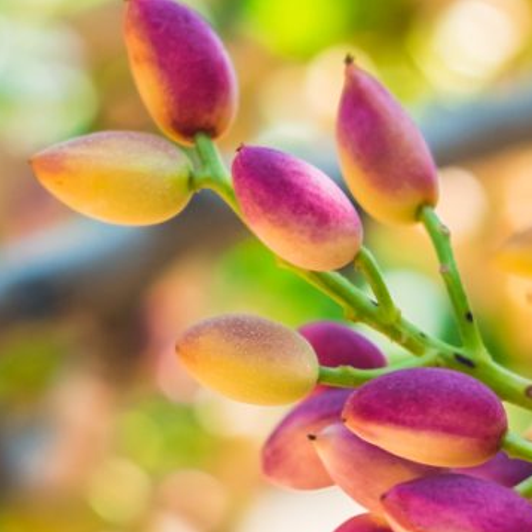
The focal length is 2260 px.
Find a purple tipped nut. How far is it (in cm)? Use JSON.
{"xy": [428, 418], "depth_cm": 27.2}
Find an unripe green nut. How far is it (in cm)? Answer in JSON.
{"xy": [118, 176], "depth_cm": 30.0}
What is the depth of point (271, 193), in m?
0.289
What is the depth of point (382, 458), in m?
0.281
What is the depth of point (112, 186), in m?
0.300
